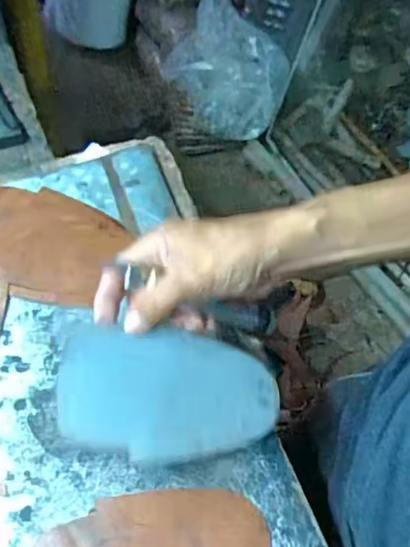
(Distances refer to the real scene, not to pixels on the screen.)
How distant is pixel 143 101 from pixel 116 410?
148.1 centimetres

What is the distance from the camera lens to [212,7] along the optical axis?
1.862 meters

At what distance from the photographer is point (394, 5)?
64.85 inches

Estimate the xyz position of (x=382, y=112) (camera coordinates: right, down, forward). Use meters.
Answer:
(0.538, -0.484, 1.776)

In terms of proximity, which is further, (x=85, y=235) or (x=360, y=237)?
(x=85, y=235)

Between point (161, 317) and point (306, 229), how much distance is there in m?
0.114

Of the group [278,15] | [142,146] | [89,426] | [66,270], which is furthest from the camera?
[278,15]

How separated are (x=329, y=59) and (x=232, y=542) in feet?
5.416

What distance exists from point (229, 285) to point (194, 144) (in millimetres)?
1479

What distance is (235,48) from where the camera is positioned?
1721 millimetres

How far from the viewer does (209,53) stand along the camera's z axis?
175.2 centimetres

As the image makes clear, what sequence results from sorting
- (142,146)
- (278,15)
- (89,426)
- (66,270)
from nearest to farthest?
(89,426) → (66,270) → (142,146) → (278,15)

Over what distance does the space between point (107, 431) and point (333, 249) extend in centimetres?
19.7

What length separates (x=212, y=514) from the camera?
400 millimetres

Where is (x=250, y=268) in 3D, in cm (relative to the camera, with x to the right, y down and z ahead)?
(3.0, -0.2, 37.4)

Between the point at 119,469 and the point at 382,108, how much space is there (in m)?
1.615

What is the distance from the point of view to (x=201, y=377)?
395 mm

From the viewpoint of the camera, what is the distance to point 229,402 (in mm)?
393

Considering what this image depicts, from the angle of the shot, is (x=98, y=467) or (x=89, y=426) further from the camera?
(x=98, y=467)

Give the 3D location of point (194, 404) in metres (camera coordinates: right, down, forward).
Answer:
(-0.007, 0.092, 0.387)

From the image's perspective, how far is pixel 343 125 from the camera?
1829 millimetres

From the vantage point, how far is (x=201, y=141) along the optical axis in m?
1.791

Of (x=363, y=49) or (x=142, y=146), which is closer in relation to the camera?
(x=142, y=146)
